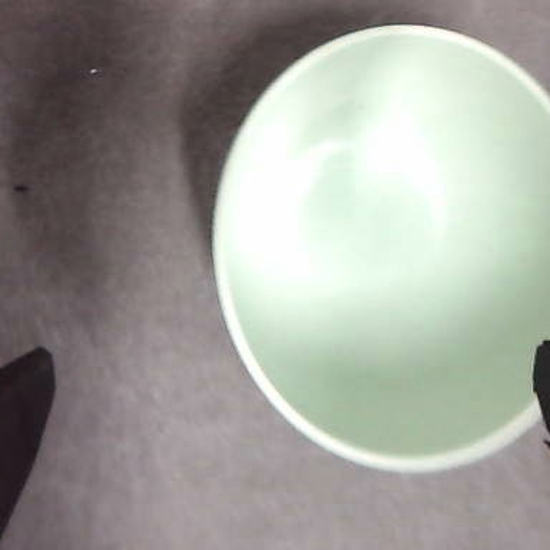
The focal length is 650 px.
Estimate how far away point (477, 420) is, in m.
0.22
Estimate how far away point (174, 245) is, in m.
0.24
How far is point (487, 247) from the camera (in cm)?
25.6
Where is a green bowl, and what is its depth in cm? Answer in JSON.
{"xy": [408, 235], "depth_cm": 26.2}
